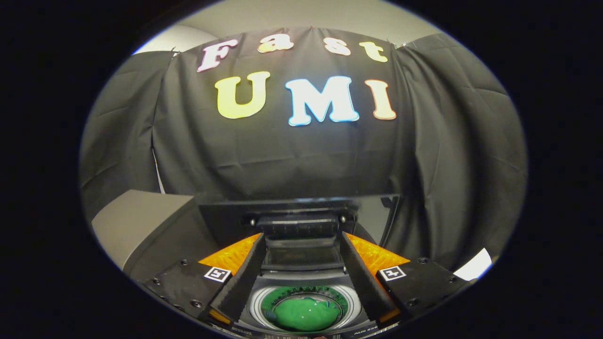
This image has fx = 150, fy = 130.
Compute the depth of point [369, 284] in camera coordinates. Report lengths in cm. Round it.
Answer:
6 cm from the camera.
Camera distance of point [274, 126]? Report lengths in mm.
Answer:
Somewhere near 740 mm.
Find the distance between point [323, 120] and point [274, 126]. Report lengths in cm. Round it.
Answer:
Straight line: 25 cm.
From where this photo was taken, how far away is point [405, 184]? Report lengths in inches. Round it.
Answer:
Estimated at 33 in.
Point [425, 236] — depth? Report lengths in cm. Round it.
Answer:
About 64 cm from the camera.
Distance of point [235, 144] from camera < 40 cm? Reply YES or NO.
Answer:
NO
